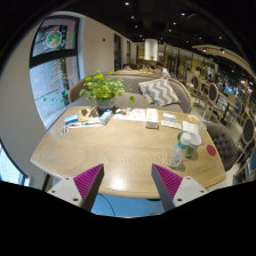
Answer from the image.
### Please give distance of the spot at <82, 124> from the cushion near <160, 92>. A rough figure will do. Tell me briefly.
The distance is about 110 centimetres.

### Please give distance of the light wooden table near <115, 148> from the potted green plant near <105, 89>. A rough figure will do. Tell me briefly.
The distance is about 37 centimetres.

### Please give distance of the spot at <186, 110> from the spot at <116, 93>. A rough figure will do. Tell me briefly.
The distance is about 98 centimetres.

### Please give distance of the spot at <124, 143> from the spot at <116, 92>. A rough figure will do. Tell me briefly.
The distance is about 35 centimetres.

### Please give distance of the spot at <110, 135> from the spot at <145, 54>. A rough figure will do. Tell me briefly.
The distance is about 514 centimetres.

### If I'm looking through this camera, how far away is the spot at <110, 135>? A rough figure will do. Tell me briefly.
Somewhere near 54 centimetres.

### What is the depth value of the potted green plant near <105, 89>? A rough figure will do. Tell me briefly.
Maybe 58 centimetres.

### What distance is the spot at <116, 93> from the camera at? A rough figure will do. Tell me briefly.
Approximately 69 centimetres.

